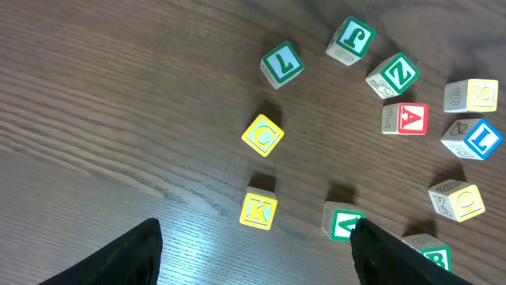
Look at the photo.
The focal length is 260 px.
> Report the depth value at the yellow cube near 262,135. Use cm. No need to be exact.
Looks like 24 cm.
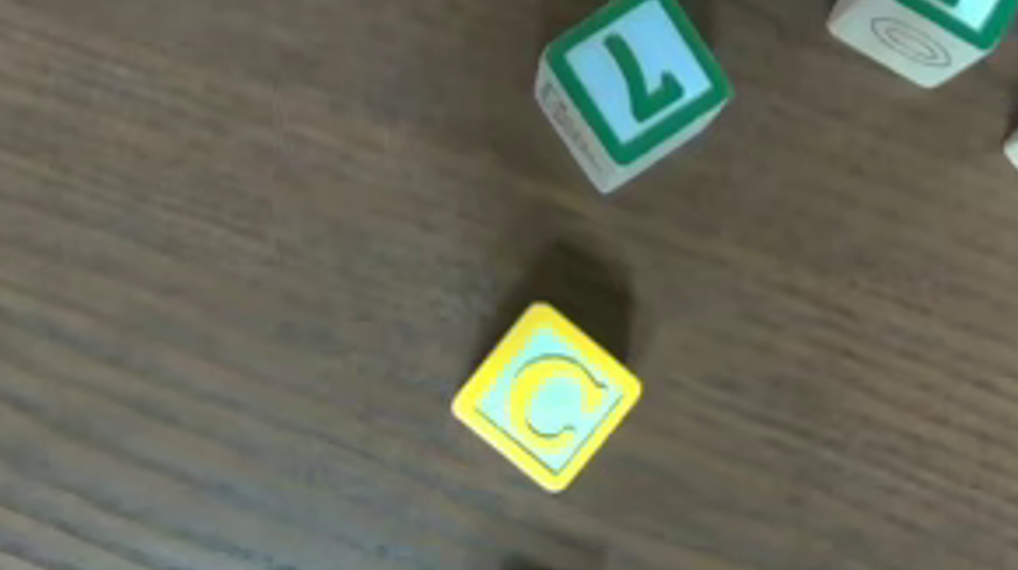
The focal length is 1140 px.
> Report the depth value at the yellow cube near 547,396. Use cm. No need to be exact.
Looks like 24 cm.
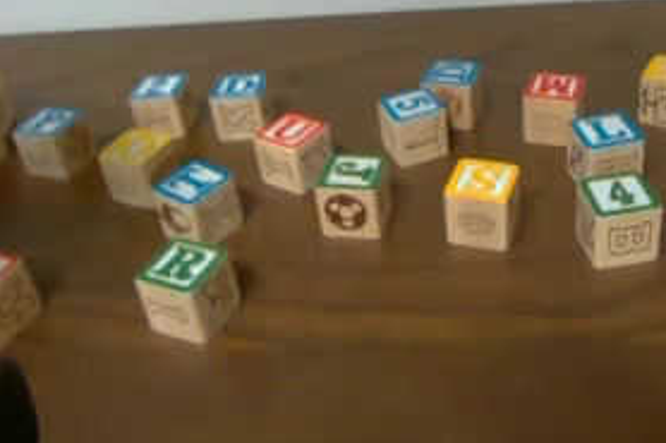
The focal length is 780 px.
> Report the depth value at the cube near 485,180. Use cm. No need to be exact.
Looks like 36 cm.
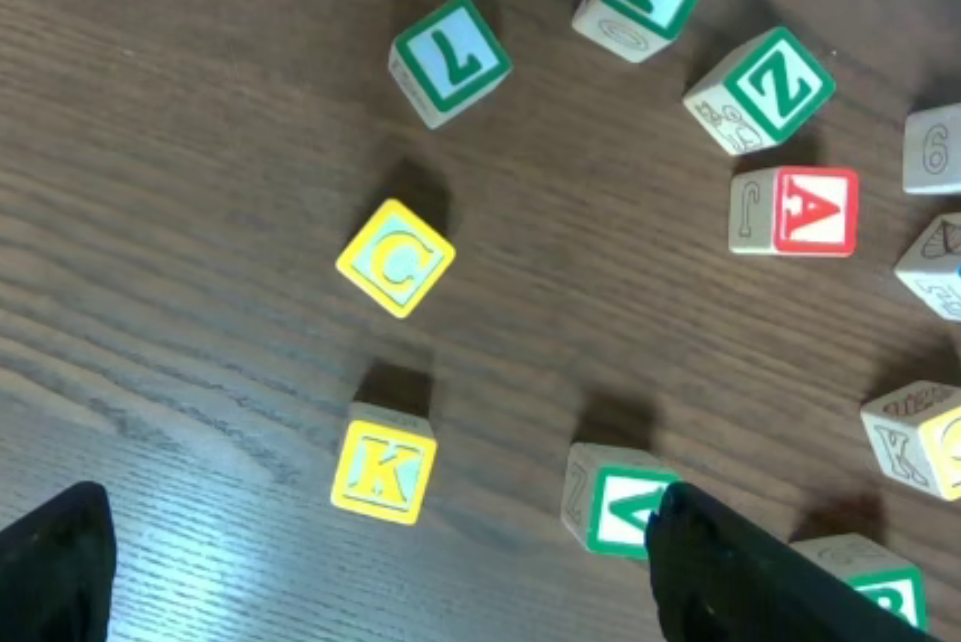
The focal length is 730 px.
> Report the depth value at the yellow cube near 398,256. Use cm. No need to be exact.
Looks like 24 cm.
